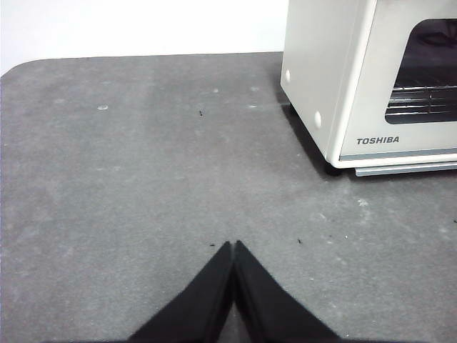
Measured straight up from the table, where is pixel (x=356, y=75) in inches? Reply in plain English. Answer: Its height is 4.6 in.
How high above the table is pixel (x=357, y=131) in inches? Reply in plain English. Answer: Its height is 2.6 in.
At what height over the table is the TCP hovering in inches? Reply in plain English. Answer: The drop is 4.5 in.
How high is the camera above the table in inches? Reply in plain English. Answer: It's 8.3 in up.
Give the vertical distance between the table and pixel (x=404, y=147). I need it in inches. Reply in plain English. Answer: Its height is 1.7 in.
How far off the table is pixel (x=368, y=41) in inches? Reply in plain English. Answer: It's 5.7 in up.
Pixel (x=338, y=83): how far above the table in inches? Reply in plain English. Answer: It's 4.1 in up.
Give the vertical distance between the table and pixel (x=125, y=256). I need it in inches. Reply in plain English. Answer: It's 0.0 in up.
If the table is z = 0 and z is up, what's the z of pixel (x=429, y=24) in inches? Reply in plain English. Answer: It's 6.2 in up.
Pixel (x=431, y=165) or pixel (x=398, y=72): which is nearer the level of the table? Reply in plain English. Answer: Pixel (x=431, y=165) is lower.
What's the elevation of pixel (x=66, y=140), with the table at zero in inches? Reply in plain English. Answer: It's 0.0 in up.
